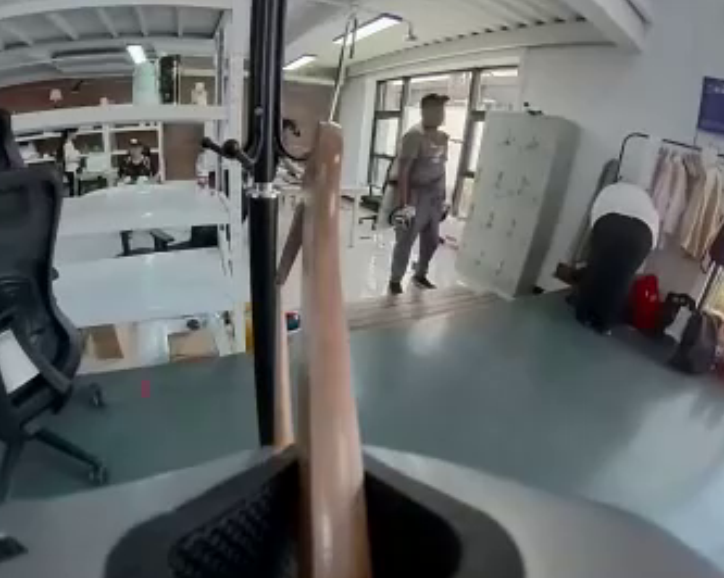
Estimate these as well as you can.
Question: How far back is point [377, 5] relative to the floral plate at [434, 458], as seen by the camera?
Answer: not in frame

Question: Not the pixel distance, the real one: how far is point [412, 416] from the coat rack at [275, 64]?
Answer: about 4.7 ft

